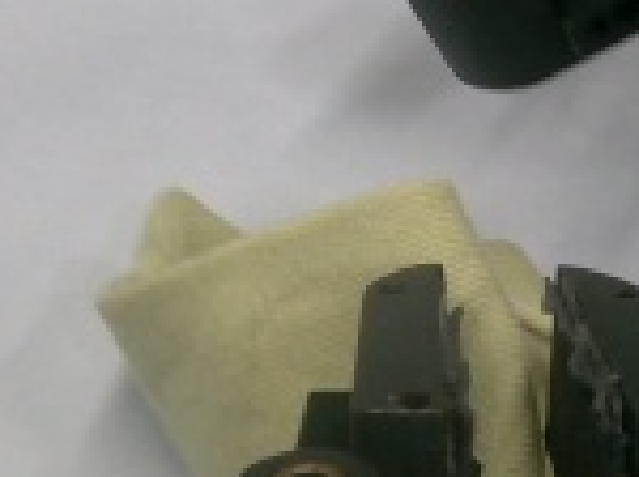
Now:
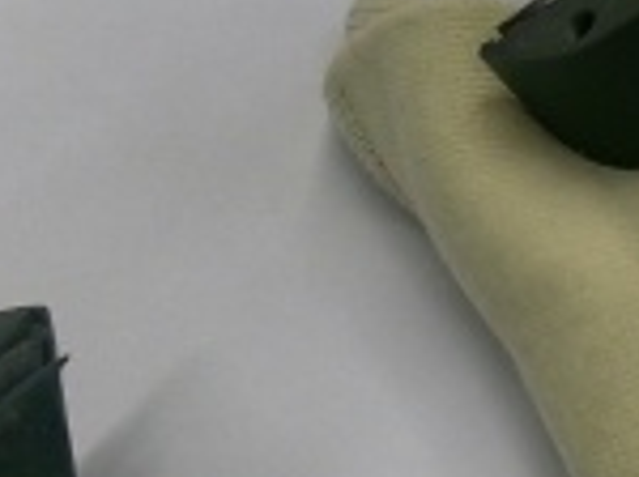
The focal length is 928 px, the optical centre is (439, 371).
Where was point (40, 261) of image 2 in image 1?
out of view
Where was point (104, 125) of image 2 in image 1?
out of view
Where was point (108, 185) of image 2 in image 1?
out of view
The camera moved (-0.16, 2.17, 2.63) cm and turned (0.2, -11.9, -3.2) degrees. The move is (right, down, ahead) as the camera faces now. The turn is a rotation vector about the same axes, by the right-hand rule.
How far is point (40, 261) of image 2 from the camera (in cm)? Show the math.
In image 1: out of view, so can't triangulate
Estimated depth ≈ 11.6 cm
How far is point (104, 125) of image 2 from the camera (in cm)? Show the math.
In image 1: out of view, so can't triangulate
Estimated depth ≈ 12.6 cm
